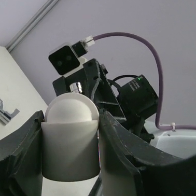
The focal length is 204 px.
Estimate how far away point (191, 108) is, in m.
0.750
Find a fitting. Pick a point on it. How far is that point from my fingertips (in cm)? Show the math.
Where the fingertips would meet: at (73, 115), depth ≈ 14.9 cm
Fitting: at (69, 146), depth ≈ 11.4 cm
Ahead = object depth - fingertip depth = 11.4 - 14.9 = -3.5 cm
Right of the fingertips ≈ -0.2 cm
Down from the fingertips ≈ 1.3 cm
Total distance = sqrt(ahead^2 + right^2 + down^2) = sqrt((-3.5)^2 + (-0.2)^2 + 1.3^2) = 3.7 cm
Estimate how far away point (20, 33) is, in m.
0.950
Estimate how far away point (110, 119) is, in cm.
12.4
